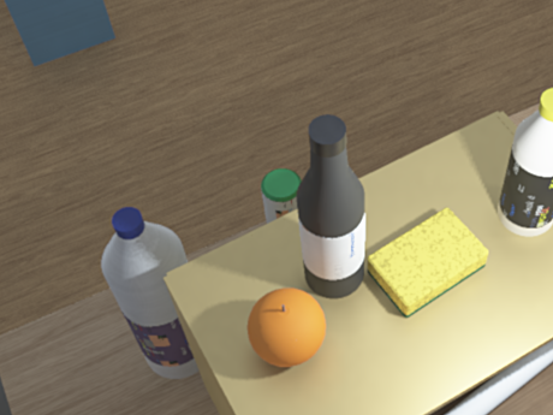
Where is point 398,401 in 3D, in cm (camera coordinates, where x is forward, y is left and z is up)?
(79.5, -11.2, -17.7)

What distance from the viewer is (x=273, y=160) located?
2.107 meters

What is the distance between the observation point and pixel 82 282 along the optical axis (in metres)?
1.967

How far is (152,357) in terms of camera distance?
1.092 m

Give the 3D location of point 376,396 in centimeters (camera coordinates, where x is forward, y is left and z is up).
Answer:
(80.0, -9.2, -17.3)

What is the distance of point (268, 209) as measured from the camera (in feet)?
3.752

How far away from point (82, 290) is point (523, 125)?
1362mm

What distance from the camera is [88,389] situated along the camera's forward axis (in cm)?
113.8

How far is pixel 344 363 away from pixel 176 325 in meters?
0.267

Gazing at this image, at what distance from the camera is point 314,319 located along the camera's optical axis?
785 mm

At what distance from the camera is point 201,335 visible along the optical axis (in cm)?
84.8

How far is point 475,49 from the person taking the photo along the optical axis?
225.6 centimetres

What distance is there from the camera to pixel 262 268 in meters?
0.883

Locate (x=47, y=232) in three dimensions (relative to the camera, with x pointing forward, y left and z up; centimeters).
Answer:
(204.5, 51.7, -5.6)
